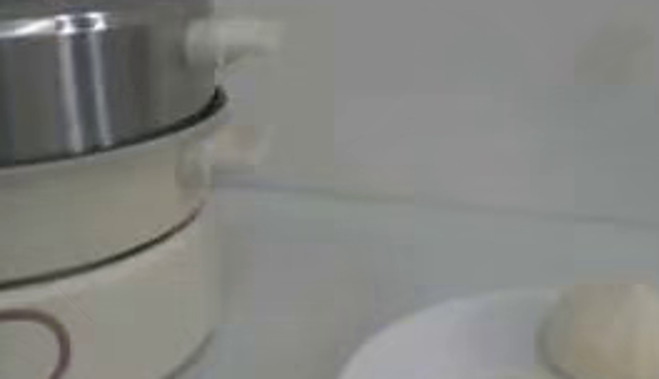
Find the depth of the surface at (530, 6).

27.5in

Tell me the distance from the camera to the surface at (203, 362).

19.3in

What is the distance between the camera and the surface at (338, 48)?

29.1in

